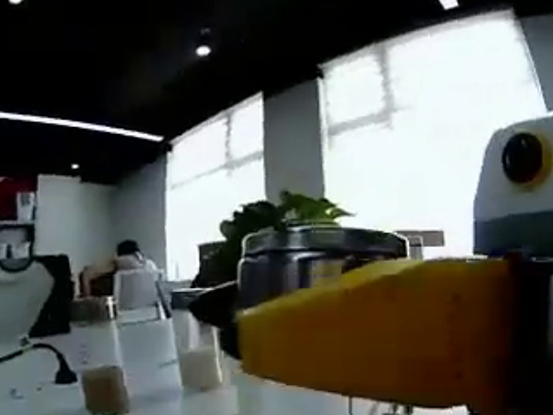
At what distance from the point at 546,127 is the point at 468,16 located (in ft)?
9.126

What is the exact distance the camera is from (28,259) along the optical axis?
1016mm

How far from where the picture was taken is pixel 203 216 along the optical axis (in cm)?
393.4

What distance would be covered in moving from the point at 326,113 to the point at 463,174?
49.96 inches

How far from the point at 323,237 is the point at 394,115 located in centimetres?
273.8

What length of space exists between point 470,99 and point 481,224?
250.4cm

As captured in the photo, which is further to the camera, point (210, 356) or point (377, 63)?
point (377, 63)

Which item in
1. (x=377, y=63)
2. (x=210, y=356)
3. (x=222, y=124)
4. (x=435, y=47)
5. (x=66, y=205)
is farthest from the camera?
(x=66, y=205)

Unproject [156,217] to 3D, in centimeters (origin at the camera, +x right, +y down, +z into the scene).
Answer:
(-153.7, 9.2, 451.1)

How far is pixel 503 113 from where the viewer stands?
6.642ft

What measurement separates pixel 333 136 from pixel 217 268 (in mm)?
2104

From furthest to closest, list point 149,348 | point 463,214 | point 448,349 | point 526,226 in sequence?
point 463,214 → point 149,348 → point 526,226 → point 448,349

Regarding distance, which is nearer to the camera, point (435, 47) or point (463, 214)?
point (463, 214)

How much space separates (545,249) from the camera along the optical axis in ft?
0.368

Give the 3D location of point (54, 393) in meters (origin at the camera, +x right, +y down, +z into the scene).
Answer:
(-0.304, 0.222, 0.369)

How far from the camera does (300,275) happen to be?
0.070m

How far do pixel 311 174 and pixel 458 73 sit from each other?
1.407m

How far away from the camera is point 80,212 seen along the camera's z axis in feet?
15.764

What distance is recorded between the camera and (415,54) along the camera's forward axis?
2.507 meters

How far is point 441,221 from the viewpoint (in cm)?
225.3

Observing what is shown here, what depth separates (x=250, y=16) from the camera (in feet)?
8.769

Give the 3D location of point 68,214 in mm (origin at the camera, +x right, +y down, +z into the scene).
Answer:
(-3002, -27, 4643)
